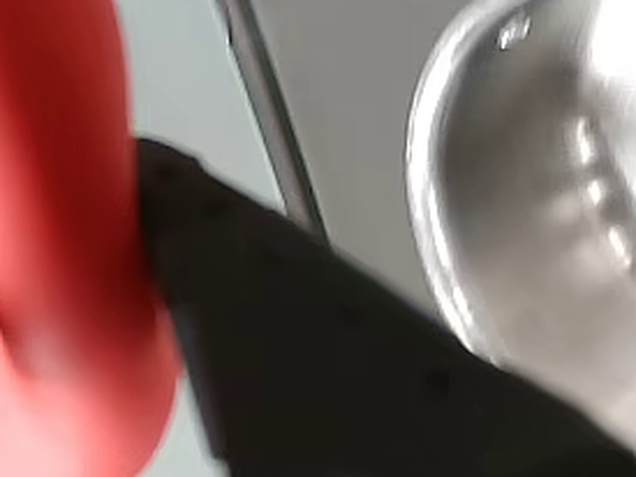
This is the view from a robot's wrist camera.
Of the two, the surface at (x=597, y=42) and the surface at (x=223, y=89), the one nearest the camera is the surface at (x=597, y=42).
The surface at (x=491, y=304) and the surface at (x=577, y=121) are 8.6 centimetres apart.
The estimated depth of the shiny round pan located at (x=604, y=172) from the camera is 40.5 centimetres.
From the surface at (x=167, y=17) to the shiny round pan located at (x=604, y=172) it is 28.7 centimetres.
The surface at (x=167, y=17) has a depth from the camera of 57.4 centimetres.
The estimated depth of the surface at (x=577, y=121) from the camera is 40.1 centimetres.
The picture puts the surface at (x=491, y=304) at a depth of 38.5 centimetres.
